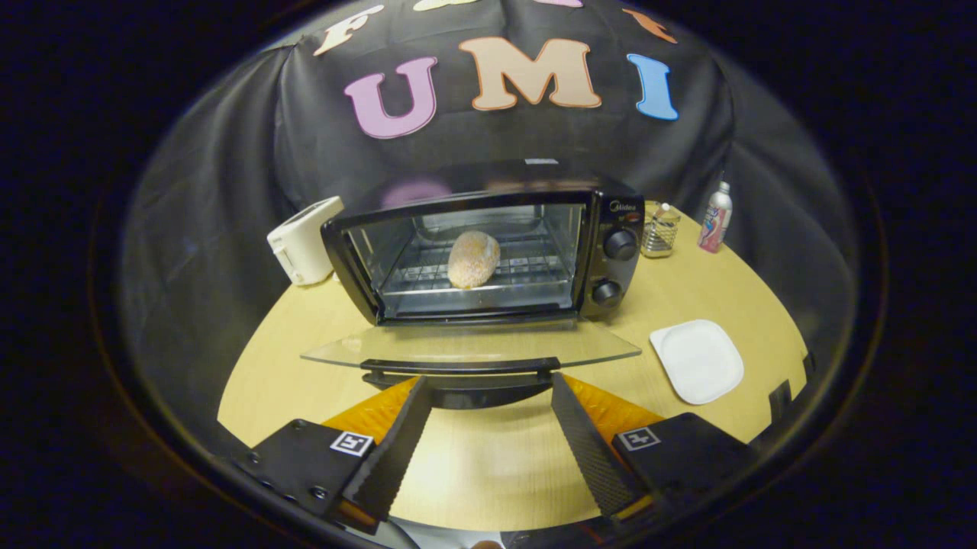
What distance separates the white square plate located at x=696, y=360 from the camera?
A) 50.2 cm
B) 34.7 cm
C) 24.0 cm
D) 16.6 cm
C) 24.0 cm

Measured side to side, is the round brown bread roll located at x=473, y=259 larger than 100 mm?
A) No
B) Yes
A) No

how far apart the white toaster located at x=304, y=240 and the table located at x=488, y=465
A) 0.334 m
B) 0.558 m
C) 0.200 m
B) 0.558 m

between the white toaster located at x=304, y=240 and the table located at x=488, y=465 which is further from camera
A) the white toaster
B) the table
A) the white toaster

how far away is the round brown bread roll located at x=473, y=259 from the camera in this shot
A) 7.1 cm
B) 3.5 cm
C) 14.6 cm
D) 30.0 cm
D) 30.0 cm

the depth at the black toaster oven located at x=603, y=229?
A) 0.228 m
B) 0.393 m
A) 0.228 m

